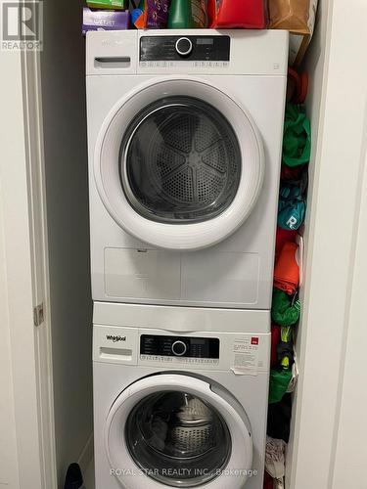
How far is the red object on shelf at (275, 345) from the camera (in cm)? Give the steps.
Edges: (276, 324), (274, 365)
Actual span ≈ 15.5 cm
Span in pixels = √((276 − 274)² + (365 − 324)²) = 41 px
Focal length ≈ 410 px
Distance from the camera = focal length × actual span ÷ span in pixels = 410 × 15.5 ÷ 41 = 155.0 cm
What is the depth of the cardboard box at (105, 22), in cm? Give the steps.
Edges: (82, 20), (129, 22)
Actual span ≈ 15.9 cm
Span in pixels = √((129 − 82)² + (22 − 20)²) = 47 px
Distance from the camera = focal length × actual span ÷ span in pixels = 410 × 15.9 ÷ 47 = 138.7 cm
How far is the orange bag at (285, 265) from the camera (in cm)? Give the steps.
Edges: (288, 242), (288, 294)
Actual span ≈ 19.2 cm
Span in pixels = 294 − 242 = 52 px
Distance from the camera = focal length × actual span ÷ span in pixels = 410 × 19.2 ÷ 52 = 151.4 cm
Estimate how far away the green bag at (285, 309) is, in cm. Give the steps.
Edges: (281, 289), (281, 326)
Actual span ≈ 13.6 cm
Span in pixels = 326 − 289 = 37 px
Distance from the camera = focal length × actual span ÷ span in pixels = 410 × 13.6 ÷ 37 = 150.7 cm
